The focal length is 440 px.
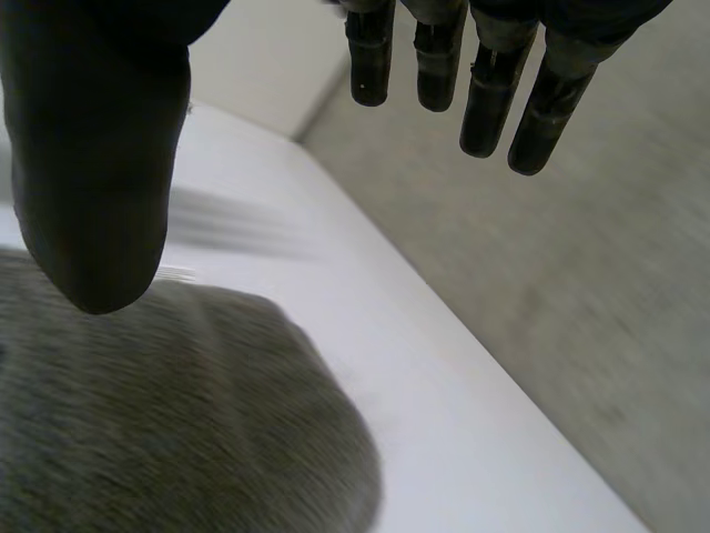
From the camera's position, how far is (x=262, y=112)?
34.17 inches

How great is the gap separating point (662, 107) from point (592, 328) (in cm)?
31.1

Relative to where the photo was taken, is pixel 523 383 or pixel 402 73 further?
pixel 402 73

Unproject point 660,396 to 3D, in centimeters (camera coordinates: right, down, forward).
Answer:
(40.0, 17.3, 56.0)

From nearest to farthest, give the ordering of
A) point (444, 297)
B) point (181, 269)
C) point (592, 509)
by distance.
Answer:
1. point (181, 269)
2. point (592, 509)
3. point (444, 297)

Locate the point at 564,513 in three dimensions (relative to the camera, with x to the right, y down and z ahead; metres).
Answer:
(0.227, 0.268, 0.462)

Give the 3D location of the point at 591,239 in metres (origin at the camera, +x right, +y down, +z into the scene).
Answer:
(0.343, -0.034, 0.619)

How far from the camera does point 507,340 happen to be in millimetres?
679

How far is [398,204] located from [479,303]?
0.773 feet

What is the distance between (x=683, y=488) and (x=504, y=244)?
38.5cm

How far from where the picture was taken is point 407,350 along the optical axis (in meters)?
0.520

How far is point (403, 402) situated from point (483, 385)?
0.193 metres

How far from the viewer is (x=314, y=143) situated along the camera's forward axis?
953 millimetres

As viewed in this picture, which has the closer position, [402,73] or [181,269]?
[181,269]

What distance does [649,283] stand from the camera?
57.6 centimetres

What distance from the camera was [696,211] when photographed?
1.810 feet

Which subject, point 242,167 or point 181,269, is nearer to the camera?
point 181,269

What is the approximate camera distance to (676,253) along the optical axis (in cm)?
56.1

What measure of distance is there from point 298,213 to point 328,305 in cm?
21.2

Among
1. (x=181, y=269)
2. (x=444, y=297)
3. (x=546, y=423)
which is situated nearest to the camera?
(x=181, y=269)

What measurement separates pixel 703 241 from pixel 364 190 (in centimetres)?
53.7

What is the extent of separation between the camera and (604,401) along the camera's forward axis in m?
0.596

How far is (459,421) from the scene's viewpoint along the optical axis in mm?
468
